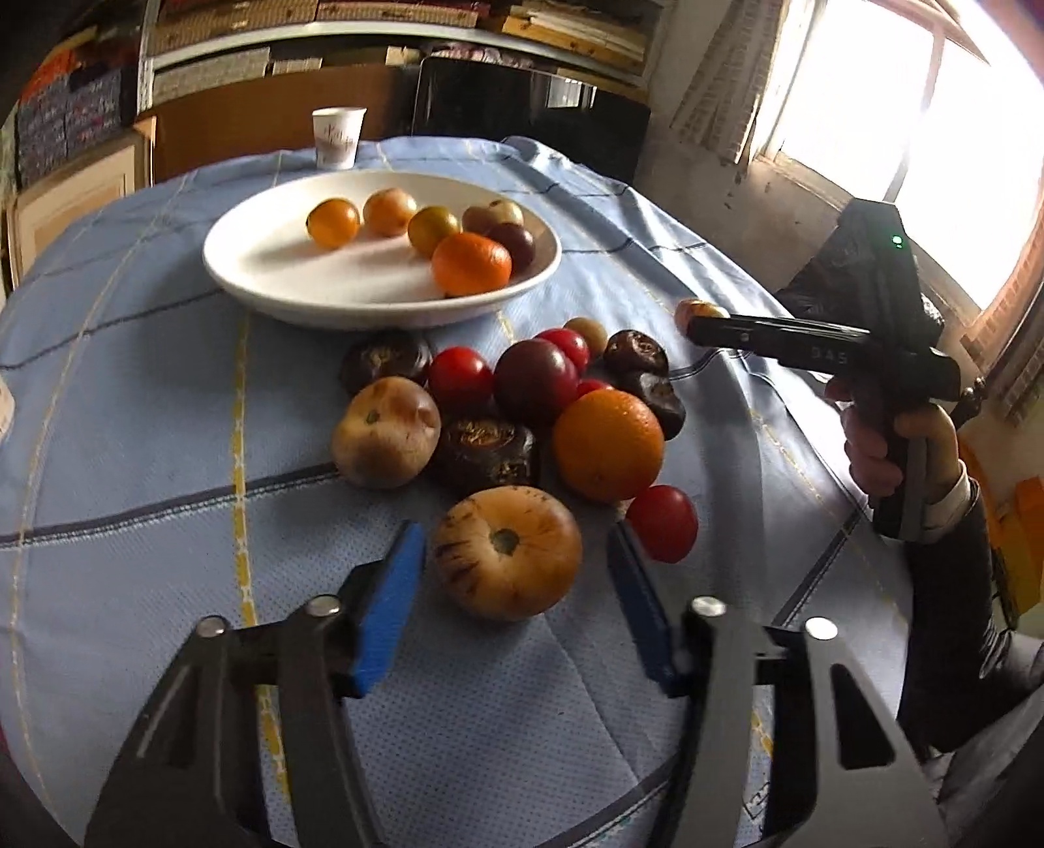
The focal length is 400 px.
Q1. Going from the top of the image toward the bottom, which do you get to later: the fruit at pixel (x=506, y=548) or the paper cup?
A1. The fruit.

Q2. Looking from the camera, where would a wedge on the fruit at pixel (x=506, y=548) stop it from drifting sideways into the paper cup, left or right?
A2. Left.

Q3. Ranked by vertical place in the image, with rank 1 nearest the top edge, which of the paper cup or the fruit at pixel (x=506, y=548) has the lower-numbered rank?
A3. The paper cup.

Q4. A rope from the camera is just long enough to reach the paper cup. Would it reach the fruit at pixel (x=506, y=548) too?
A4. Yes.

Q5. In a depth visualization where nearer surfaces are drawn brighter, which would appear darker, the paper cup or the fruit at pixel (x=506, y=548)?
A5. The paper cup.

Q6. If the paper cup and the fruit at pixel (x=506, y=548) were both pushed leftward across the camera's view, which of the fruit at pixel (x=506, y=548) or the paper cup would be in the lead?
A6. The paper cup.

